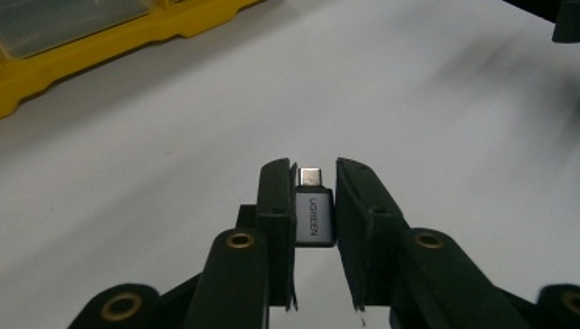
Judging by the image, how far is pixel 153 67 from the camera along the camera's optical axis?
0.261 meters

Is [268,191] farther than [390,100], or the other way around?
[390,100]

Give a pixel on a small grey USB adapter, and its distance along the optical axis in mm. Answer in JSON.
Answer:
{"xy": [314, 215], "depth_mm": 87}

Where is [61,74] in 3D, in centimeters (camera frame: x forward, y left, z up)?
(22.8, 15.8, 6.3)

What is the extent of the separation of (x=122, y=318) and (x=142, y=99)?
0.215 m

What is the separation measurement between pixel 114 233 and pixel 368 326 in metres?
0.143

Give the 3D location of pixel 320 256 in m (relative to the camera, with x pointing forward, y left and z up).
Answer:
(0.189, -0.017, -0.051)

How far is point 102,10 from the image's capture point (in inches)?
9.22

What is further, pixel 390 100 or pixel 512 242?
pixel 390 100

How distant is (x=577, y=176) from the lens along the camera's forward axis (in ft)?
0.819

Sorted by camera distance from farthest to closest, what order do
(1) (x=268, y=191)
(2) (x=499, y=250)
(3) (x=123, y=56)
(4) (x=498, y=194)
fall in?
(3) (x=123, y=56)
(4) (x=498, y=194)
(2) (x=499, y=250)
(1) (x=268, y=191)

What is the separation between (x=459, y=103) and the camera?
28.1 cm

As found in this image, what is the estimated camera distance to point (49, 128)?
0.214 m

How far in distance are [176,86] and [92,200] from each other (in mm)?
105

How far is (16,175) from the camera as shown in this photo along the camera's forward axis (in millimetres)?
192

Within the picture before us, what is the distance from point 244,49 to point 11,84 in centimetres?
16.6

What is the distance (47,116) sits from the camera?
0.721 feet

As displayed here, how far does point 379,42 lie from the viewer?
0.320 meters
